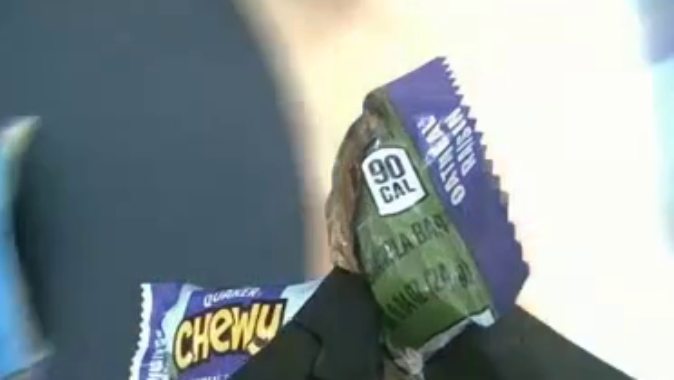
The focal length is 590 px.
The camera is separated from the purple-blue wrapped granola bar at (415, 228) by 3.2in.
The camera is separated from the surface at (89, 120) by 10.8in.
The camera is separated from the wrapper at (392, 333) by 3.3in.
The camera is separated from the surface at (308, 377) by 2.4in.
The camera is separated from the surface at (383, 223) by 3.3in.
